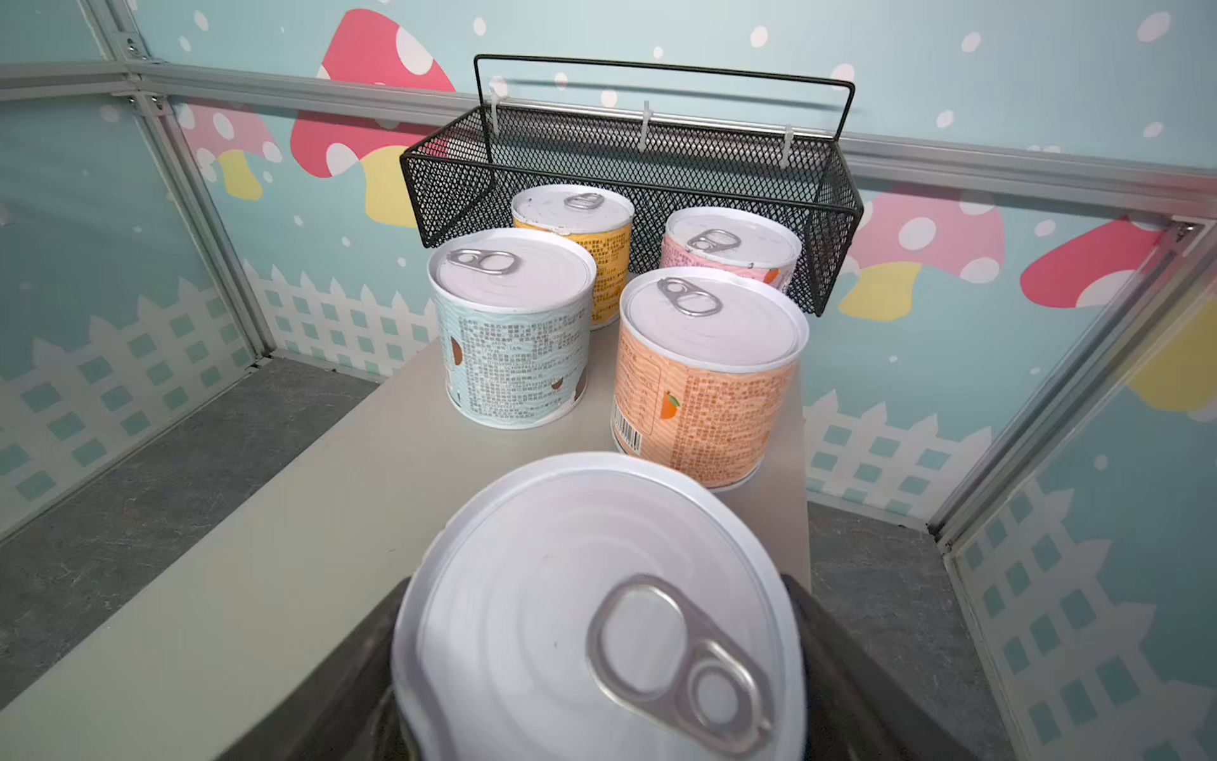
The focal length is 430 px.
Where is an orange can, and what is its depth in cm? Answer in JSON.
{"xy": [712, 328], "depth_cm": 16.8}
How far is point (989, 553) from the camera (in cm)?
54.7
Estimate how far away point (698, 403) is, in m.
0.15
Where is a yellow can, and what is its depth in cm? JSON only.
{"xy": [589, 215], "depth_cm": 25.5}
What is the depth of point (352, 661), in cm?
6.9
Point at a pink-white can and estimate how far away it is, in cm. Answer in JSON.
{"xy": [737, 241], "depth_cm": 23.3}
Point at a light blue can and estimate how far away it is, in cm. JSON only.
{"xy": [513, 281], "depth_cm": 18.7}
